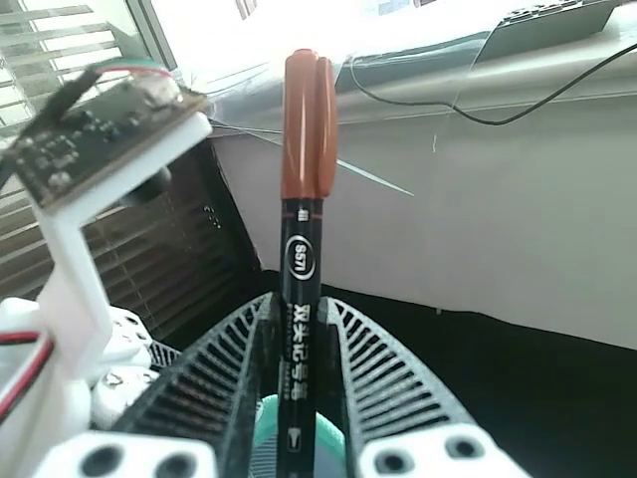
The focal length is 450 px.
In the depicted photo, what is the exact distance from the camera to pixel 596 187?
31.0 cm

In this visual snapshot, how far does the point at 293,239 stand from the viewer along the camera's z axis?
5.21 inches

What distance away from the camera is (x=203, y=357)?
105 millimetres

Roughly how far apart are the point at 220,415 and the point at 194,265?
61.2 cm

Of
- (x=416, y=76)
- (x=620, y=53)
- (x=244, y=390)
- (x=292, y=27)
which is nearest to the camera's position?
(x=244, y=390)

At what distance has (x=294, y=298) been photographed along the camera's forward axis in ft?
0.430

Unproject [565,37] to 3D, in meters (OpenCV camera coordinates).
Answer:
(0.140, -0.120, 0.267)

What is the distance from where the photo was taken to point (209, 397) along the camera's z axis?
0.306ft

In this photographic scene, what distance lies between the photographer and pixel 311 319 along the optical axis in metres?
0.132

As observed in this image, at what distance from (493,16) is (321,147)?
0.232 metres

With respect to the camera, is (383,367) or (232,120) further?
(232,120)

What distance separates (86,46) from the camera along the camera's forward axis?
50.7 centimetres

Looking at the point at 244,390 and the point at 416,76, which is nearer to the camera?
the point at 244,390

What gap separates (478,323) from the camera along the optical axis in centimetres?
51.0

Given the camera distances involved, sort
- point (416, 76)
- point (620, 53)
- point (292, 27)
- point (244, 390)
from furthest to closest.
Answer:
point (292, 27)
point (416, 76)
point (620, 53)
point (244, 390)

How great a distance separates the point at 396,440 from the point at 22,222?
0.541m

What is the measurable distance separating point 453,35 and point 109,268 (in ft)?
1.610

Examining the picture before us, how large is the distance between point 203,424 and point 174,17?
0.530 metres

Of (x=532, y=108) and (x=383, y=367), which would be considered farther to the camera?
(x=532, y=108)

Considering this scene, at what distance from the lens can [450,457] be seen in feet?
0.251

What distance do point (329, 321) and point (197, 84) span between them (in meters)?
0.379

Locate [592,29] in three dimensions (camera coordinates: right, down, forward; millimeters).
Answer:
(152, -122, 260)

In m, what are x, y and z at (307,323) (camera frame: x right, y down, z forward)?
(-0.007, 0.024, 0.131)
